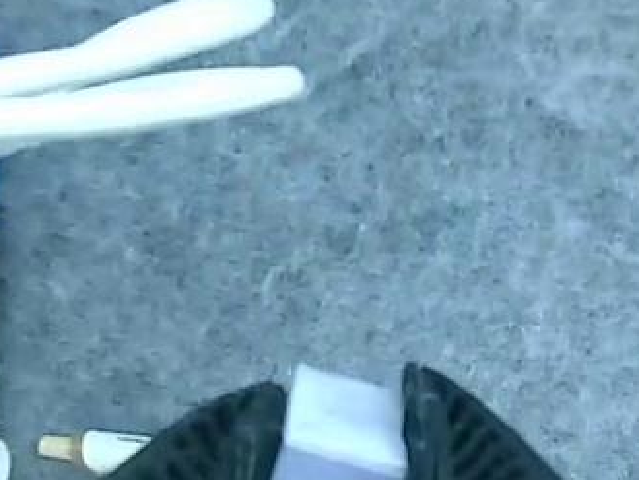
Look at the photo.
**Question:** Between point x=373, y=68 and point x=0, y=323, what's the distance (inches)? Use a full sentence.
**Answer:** The estimated distance from point x=0, y=323 to point x=373, y=68 is 4.8 inches.

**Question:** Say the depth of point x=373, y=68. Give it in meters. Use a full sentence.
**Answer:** Measured from the camera, point x=373, y=68 is 0.209 meters away.

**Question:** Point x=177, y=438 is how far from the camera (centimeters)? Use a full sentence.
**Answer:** From the viewpoint of this photo, point x=177, y=438 is 11.0 centimeters away.

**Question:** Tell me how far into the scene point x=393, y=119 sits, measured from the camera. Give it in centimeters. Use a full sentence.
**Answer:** The camera sees point x=393, y=119 at a depth of 21.1 centimeters.

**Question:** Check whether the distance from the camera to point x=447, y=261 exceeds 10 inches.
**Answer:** Nope.

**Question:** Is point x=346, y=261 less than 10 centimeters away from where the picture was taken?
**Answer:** Nope.

